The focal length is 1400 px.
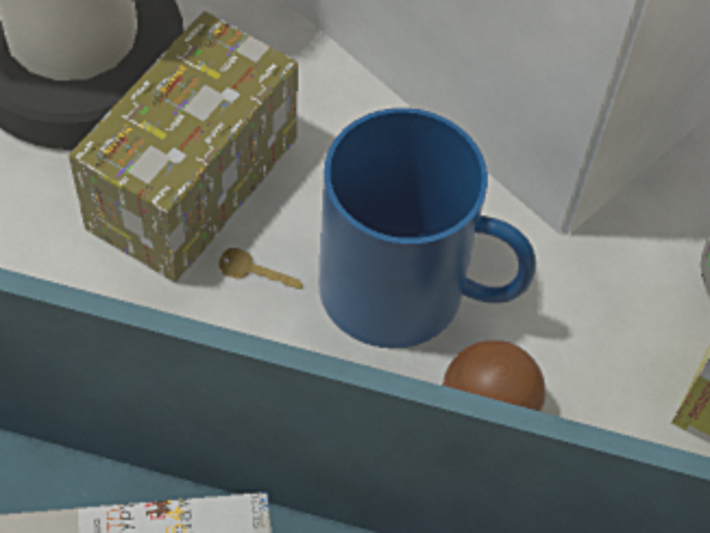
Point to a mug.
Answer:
[406,199]

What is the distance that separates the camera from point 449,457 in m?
0.636

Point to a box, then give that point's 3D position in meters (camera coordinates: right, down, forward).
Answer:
[186,144], at (-0.093, -0.067, 0.774)

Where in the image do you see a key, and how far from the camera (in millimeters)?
(247, 266), 821 millimeters

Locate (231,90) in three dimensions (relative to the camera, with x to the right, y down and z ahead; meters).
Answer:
(-0.069, -0.099, 0.795)

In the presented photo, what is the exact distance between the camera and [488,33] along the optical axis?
0.778 m

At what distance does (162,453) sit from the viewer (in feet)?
2.385

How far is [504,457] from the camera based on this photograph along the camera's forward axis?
2.034 feet

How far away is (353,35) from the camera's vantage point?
892 mm

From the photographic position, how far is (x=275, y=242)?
0.834 m

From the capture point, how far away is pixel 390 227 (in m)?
0.839

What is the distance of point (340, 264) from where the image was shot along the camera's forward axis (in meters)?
0.749
